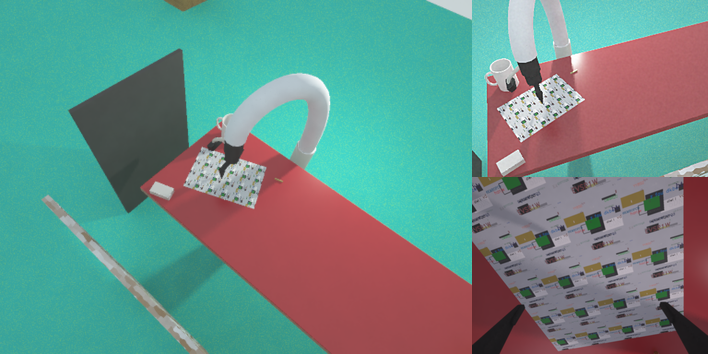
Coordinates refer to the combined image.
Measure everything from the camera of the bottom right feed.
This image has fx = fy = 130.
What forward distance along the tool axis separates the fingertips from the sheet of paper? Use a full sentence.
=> The remaining forward travel before the fingers are even with the sheet of paper is 53 mm.
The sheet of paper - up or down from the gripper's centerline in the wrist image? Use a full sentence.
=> Pointing the TCP at the sheet of paper means moving it in the image up.
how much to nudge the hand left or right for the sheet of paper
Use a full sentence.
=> The arm's lateral step to align the jaws with the sheet of paper is 6 mm left.
